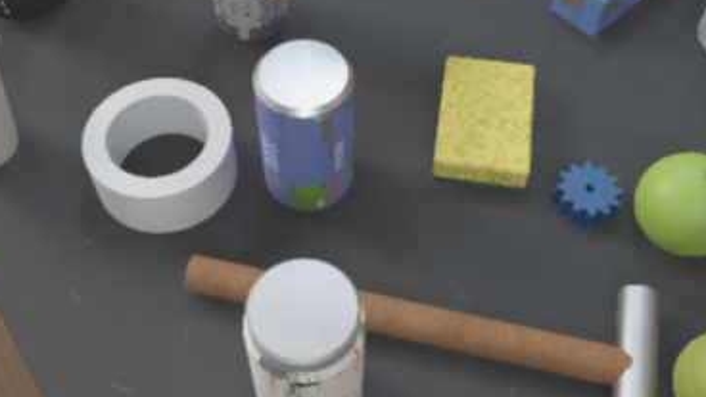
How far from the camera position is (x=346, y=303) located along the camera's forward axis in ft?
1.526

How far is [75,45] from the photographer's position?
74.0cm

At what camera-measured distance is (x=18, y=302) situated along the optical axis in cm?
60.8

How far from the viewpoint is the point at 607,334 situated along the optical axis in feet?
1.979

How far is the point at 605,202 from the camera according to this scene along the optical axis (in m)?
0.638

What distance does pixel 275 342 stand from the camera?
17.82 inches

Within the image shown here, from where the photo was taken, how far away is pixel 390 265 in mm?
629

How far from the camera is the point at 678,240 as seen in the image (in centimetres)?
59.9
